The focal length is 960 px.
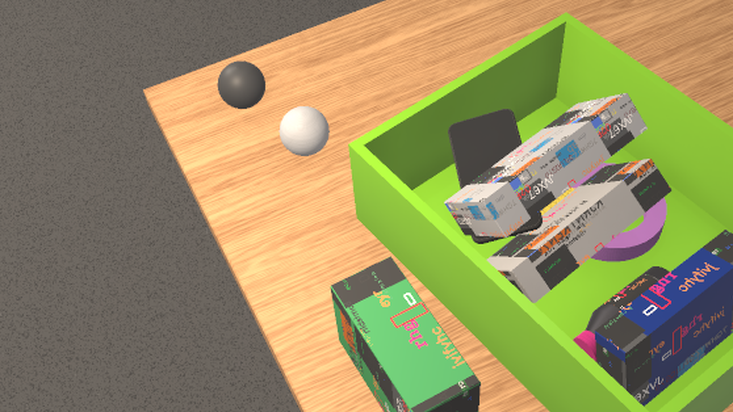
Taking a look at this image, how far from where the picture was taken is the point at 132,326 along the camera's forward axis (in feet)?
6.334

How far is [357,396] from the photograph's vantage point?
3.006 ft

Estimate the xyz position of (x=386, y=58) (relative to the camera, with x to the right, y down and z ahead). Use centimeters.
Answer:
(2.5, -18.4, 120.6)

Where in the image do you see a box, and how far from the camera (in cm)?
(579, 226), 86.9 cm

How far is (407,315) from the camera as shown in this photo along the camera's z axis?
85.2cm

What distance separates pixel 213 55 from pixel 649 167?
1.689 m

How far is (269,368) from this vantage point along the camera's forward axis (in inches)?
72.88

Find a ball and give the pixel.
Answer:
(241, 84)

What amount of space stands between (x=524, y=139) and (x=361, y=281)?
1.069 feet

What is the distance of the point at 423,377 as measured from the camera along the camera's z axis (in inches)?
32.01

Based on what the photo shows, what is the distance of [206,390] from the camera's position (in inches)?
72.03

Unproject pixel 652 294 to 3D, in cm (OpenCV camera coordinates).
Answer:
(25.5, 7.9, 85.6)

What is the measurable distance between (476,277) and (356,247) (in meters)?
0.191

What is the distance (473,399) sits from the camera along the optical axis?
2.708 feet

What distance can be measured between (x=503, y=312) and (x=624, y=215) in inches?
5.68

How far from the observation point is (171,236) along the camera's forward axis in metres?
2.066
